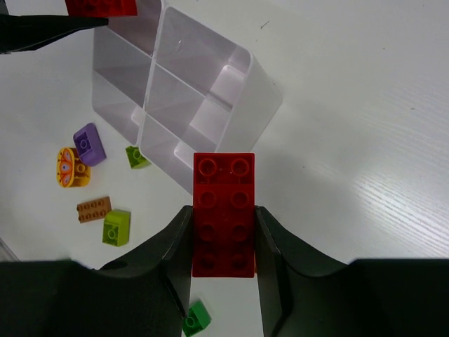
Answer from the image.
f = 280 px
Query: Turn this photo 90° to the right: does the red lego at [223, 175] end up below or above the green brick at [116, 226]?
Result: Below
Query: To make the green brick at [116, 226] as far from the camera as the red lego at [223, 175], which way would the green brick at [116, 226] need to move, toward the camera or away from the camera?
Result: Toward the camera
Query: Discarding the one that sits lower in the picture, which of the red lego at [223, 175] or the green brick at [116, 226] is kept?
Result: The red lego
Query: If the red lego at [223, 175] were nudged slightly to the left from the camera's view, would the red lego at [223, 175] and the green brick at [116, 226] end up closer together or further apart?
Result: Closer together
